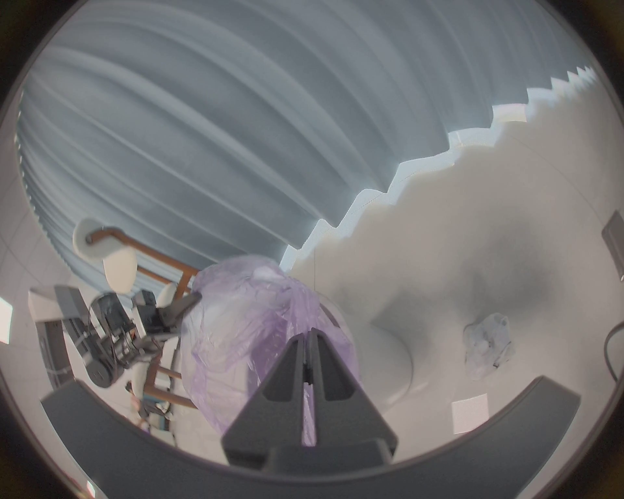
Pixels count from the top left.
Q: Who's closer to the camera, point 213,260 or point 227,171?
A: It's point 227,171.
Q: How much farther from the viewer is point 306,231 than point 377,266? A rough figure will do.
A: It's 27 cm deeper.
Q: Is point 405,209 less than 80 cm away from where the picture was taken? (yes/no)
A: Yes
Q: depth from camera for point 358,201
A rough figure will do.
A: Its depth is about 60 cm.
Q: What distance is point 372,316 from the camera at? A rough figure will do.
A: Close to 37 cm.
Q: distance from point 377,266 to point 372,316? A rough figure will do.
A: Around 13 cm, point to point.
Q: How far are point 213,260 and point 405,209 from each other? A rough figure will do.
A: It's about 87 cm.
